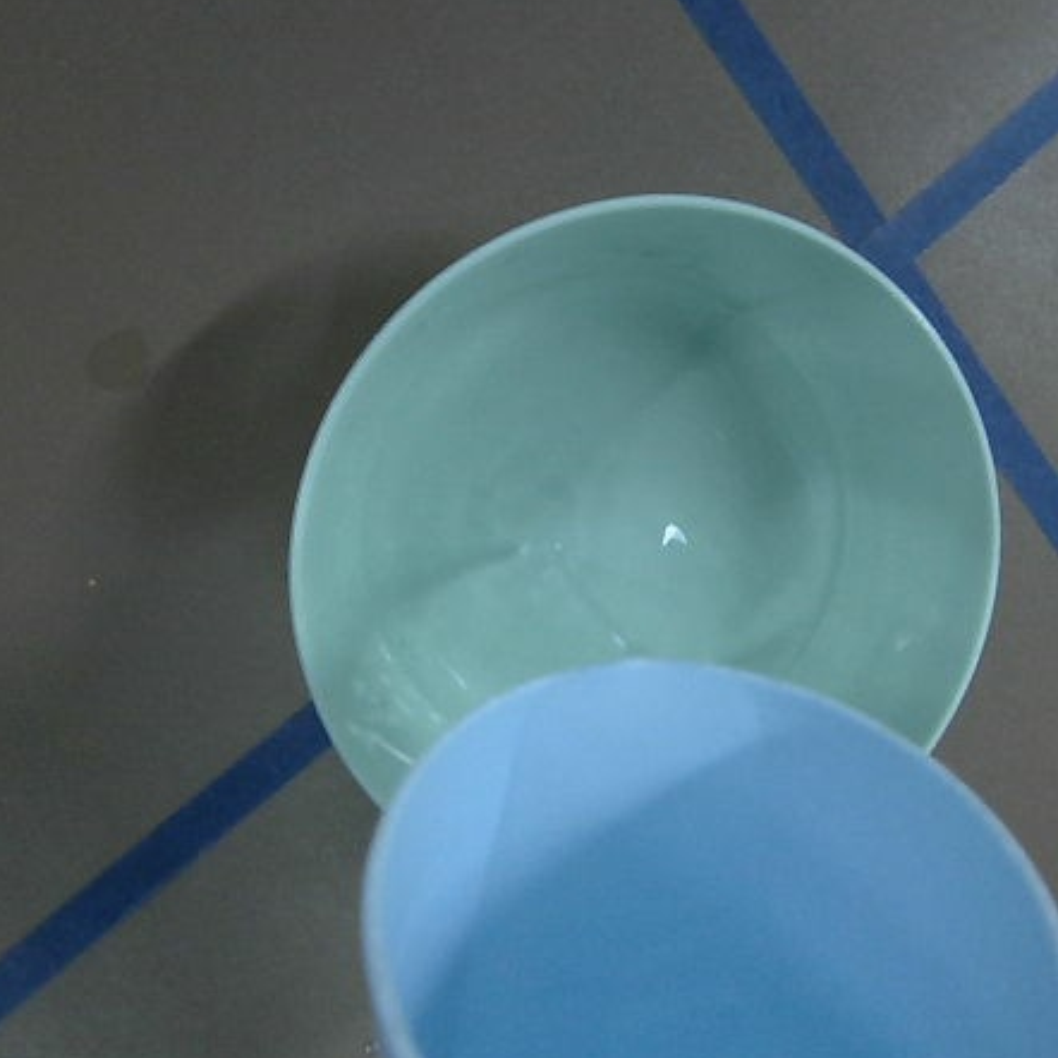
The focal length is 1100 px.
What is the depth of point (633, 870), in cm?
15.9
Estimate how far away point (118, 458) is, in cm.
20.4
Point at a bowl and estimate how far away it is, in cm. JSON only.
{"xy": [661, 427], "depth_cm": 21.9}
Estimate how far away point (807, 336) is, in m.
0.199
